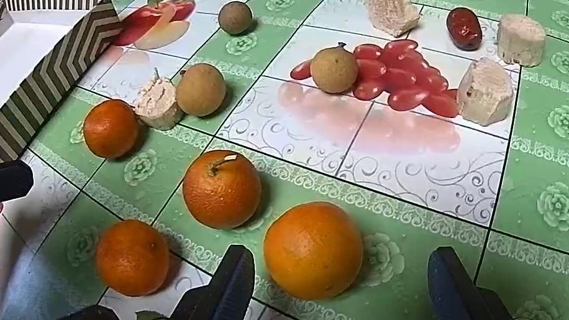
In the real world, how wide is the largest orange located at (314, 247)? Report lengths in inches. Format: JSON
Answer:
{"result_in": 1.2}
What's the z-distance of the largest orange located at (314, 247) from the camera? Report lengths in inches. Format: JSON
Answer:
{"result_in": 4.4}
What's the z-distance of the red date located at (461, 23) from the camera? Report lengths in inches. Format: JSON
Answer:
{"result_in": 7.7}
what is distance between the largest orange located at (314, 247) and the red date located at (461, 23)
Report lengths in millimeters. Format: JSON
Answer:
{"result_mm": 151}
